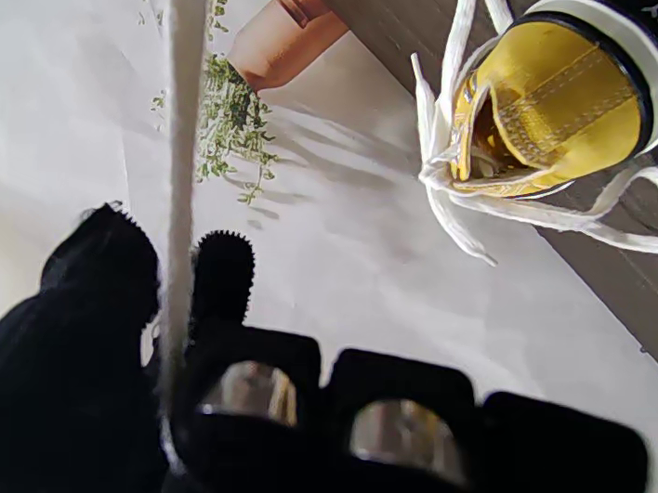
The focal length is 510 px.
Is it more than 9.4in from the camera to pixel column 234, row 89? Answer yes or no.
yes
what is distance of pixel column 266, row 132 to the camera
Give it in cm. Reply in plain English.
The camera is separated from pixel column 266, row 132 by 50.6cm.
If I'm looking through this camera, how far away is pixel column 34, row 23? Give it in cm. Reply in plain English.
The z-distance from the camera to pixel column 34, row 23 is 54.5cm.
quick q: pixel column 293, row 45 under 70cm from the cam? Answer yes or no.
yes
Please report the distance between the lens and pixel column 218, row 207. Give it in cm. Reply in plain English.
The camera is separated from pixel column 218, row 207 by 50.8cm.
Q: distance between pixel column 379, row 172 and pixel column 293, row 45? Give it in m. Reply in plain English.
The real-world distance between pixel column 379, row 172 and pixel column 293, row 45 is approximately 0.155m.
